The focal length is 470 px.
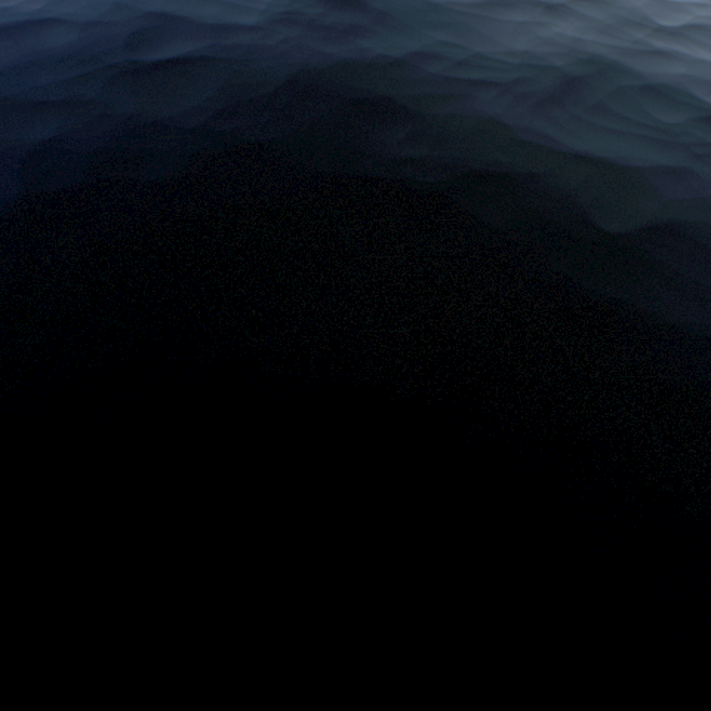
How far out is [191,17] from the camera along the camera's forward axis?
22500 mm

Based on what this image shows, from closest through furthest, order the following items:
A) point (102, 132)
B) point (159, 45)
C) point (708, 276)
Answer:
point (708, 276) → point (102, 132) → point (159, 45)

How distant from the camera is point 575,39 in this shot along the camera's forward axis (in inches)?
940

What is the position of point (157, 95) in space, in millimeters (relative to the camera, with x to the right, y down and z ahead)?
(-7499, -10116, 18743)

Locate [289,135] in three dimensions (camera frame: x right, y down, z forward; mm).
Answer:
(-2346, -8291, 17780)

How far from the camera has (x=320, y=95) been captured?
19.4 metres

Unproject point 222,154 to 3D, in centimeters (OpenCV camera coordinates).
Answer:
(-453, -711, 1689)

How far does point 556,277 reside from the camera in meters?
14.3

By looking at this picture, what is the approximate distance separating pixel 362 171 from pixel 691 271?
11.6 metres

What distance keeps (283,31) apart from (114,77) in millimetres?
8071

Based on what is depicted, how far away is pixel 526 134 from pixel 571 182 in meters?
3.25

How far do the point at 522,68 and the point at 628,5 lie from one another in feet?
41.0

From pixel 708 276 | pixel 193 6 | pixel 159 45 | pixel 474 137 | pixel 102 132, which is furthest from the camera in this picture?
pixel 193 6

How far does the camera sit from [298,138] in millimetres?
17709

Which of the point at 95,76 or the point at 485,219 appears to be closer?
the point at 485,219

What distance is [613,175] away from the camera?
1746 cm

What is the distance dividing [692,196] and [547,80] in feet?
29.1

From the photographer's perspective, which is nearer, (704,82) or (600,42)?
(704,82)

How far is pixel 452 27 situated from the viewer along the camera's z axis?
23.8 meters

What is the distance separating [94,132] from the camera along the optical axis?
17182 mm

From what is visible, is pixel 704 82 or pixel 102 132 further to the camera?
pixel 704 82

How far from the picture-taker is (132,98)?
60.7 ft

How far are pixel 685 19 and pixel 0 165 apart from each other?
35.5m
